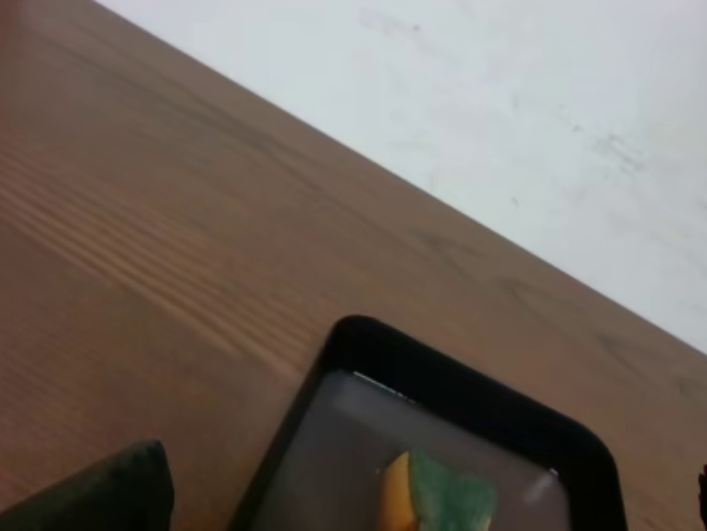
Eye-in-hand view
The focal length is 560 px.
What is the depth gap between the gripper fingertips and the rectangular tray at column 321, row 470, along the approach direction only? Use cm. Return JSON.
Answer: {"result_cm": 13.6}
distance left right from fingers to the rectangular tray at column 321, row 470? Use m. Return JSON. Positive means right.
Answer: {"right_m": -0.058}
